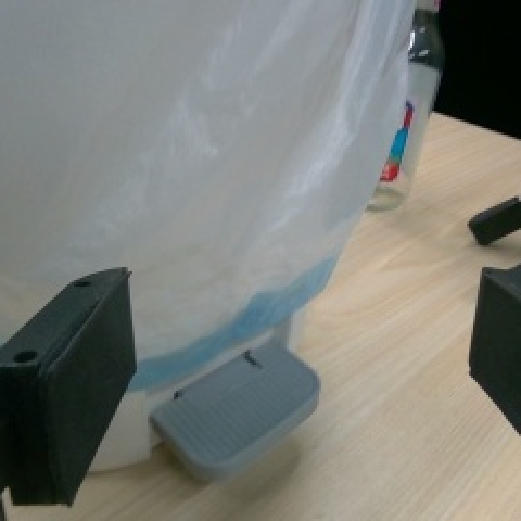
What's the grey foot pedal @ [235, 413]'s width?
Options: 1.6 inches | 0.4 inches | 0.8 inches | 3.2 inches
1.6 inches
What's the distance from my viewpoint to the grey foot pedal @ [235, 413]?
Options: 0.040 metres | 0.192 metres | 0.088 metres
0.192 metres
